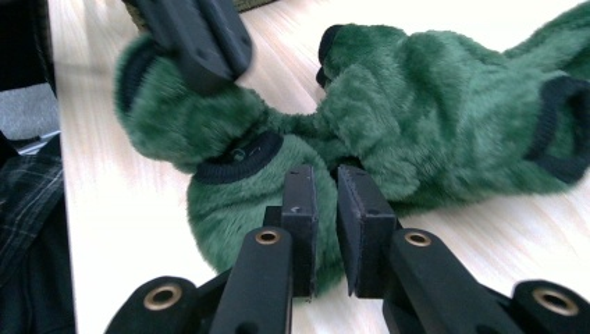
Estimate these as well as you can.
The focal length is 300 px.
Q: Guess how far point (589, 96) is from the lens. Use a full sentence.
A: The depth of point (589, 96) is 12.1cm.
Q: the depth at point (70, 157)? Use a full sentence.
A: Point (70, 157) sits 21.8cm from the camera.
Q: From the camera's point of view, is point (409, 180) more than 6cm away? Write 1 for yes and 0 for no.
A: 1
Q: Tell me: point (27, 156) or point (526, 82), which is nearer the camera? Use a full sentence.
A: Between point (27, 156) and point (526, 82), the one closer to the camera is point (526, 82).
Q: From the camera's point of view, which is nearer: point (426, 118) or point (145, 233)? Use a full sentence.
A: Weighing point (426, 118) against point (145, 233) for camera distance, the nearer is point (426, 118).
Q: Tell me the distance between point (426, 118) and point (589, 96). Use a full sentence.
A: Measured point to point, point (426, 118) and point (589, 96) are 6.0cm apart.
